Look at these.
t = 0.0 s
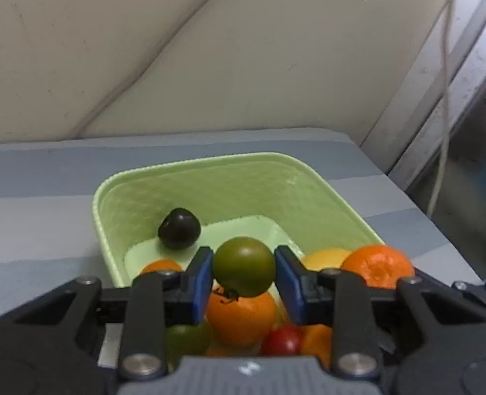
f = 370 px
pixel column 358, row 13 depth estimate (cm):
34
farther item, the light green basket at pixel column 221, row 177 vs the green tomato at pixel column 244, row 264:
light green basket
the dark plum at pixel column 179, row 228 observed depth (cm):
23
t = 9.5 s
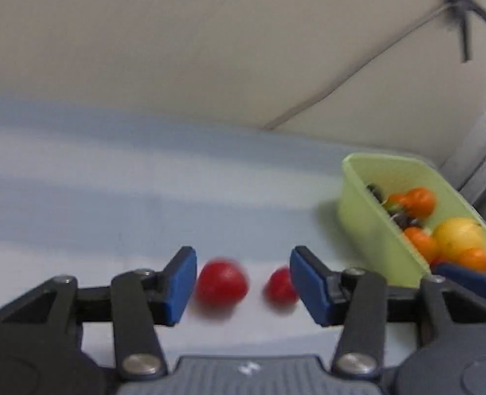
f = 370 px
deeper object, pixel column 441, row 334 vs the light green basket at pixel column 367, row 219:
light green basket at pixel column 367, row 219
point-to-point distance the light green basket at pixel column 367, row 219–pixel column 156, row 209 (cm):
17
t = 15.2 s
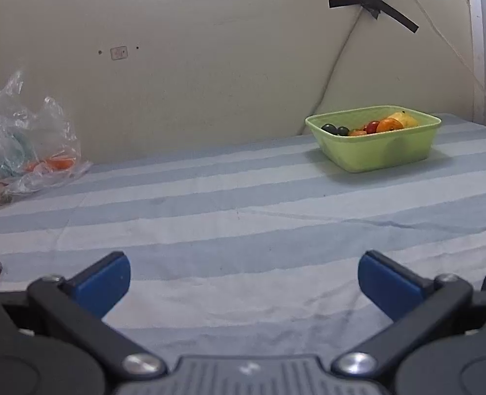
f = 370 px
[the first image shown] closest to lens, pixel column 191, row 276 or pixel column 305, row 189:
pixel column 191, row 276
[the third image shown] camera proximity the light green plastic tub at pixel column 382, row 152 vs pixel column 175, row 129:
light green plastic tub at pixel column 382, row 152
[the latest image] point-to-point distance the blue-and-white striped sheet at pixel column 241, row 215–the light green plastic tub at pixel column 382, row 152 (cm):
20
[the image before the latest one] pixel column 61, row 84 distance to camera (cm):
30
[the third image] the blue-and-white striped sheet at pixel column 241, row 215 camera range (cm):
40
